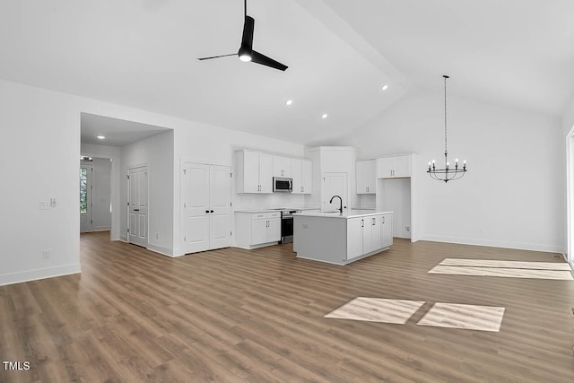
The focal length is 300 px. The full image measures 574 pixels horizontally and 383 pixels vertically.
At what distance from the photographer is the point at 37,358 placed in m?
2.30

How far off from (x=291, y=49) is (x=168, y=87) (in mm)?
2263

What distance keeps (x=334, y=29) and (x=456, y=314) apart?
4.50m

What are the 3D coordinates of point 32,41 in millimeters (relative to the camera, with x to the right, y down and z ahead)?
(-3188, -1878, 3730)

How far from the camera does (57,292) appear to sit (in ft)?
12.6

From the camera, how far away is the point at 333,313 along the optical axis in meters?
3.13

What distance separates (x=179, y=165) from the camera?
6.33 m

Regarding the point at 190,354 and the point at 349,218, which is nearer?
the point at 190,354

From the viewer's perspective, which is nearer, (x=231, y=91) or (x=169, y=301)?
(x=169, y=301)

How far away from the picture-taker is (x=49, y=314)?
10.3ft

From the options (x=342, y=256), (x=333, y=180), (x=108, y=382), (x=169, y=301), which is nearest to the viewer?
(x=108, y=382)

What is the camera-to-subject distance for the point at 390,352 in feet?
7.73

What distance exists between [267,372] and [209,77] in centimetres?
472

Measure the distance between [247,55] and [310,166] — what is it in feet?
20.4

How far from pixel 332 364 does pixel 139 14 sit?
434cm

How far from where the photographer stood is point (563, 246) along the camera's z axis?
243 inches

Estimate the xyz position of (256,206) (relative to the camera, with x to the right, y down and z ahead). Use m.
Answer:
(-0.83, 0.41, 7.95)

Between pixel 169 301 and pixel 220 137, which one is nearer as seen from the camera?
pixel 169 301

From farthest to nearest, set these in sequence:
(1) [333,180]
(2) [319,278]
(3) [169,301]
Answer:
(1) [333,180], (2) [319,278], (3) [169,301]

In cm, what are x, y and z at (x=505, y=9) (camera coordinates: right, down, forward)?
(208, -174, 284)

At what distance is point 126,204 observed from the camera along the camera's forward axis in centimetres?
813

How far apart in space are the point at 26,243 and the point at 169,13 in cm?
391

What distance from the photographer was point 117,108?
543 centimetres
